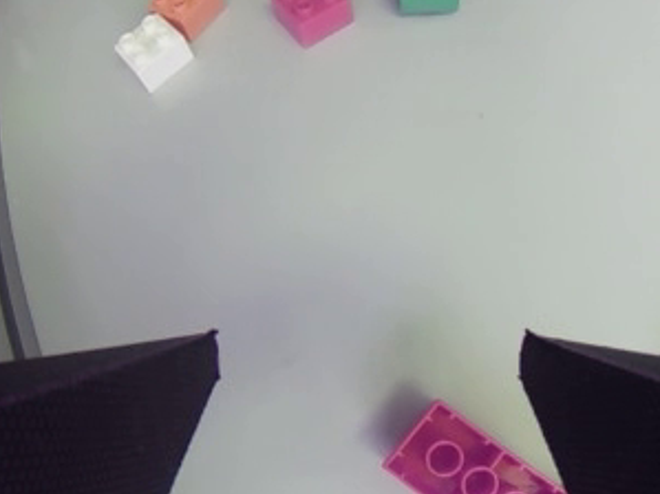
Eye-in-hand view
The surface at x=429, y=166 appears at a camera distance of 0.218 m.
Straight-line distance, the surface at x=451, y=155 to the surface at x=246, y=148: 0.095 m.
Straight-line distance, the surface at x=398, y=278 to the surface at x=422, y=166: 0.053 m.
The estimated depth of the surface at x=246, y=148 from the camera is 0.233 m.
